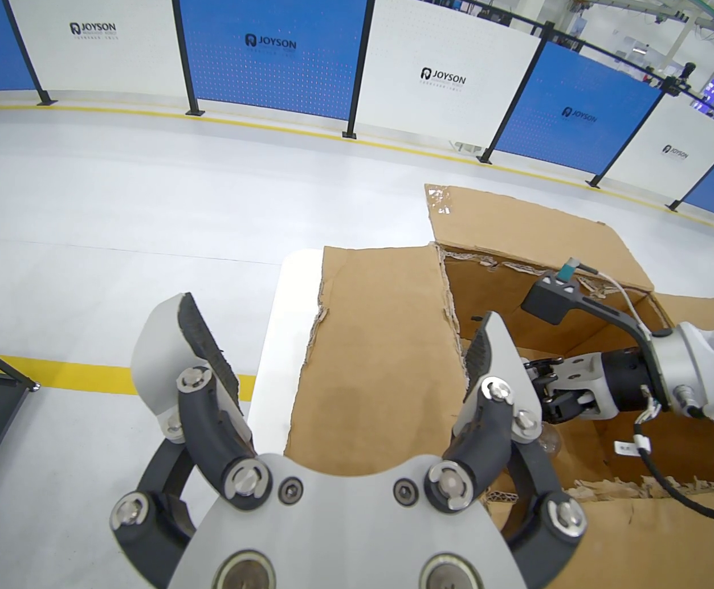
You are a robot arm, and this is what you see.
Q: Using depth, how far is the spot at pixel 240,362 from the spot at pixel 415,358? (Unit: feet)
A: 3.2 feet.
Q: What's the depth of the spot at pixel 240,362 in this frame? (Unit: feet)
A: 3.2 feet.
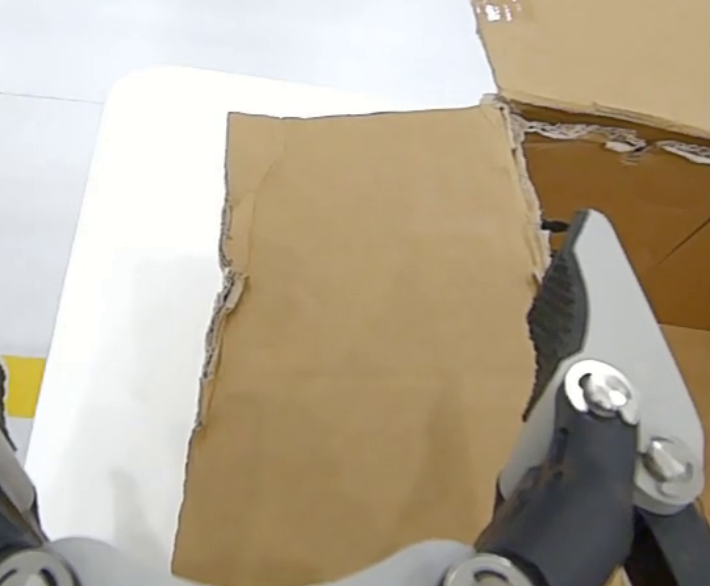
Q: Using depth, how far is the spot at pixel 225,65 from the spot at pixel 171,404? (Unit: feet)
A: 4.1 feet.
Q: What's the depth of the spot at pixel 418,400 in this frame? (Unit: feet)
A: 0.6 feet.
